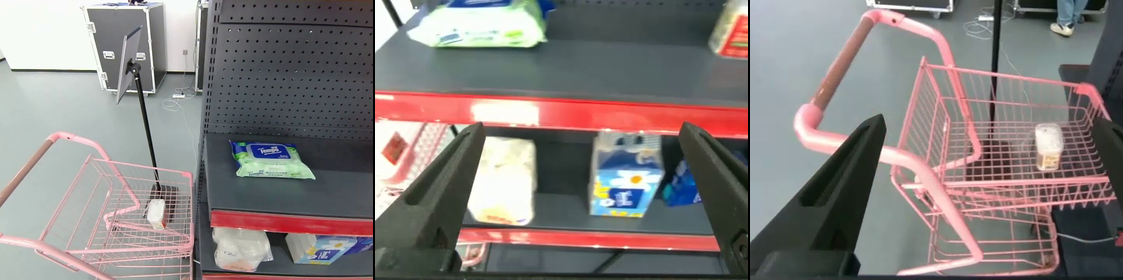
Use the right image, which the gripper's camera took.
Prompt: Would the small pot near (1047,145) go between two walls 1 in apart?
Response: No

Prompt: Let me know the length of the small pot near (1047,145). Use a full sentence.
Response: Physically, the small pot near (1047,145) is about 11.9 cm in length.

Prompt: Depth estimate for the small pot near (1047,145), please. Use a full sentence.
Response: The camera is separated from the small pot near (1047,145) by 62.6 cm.

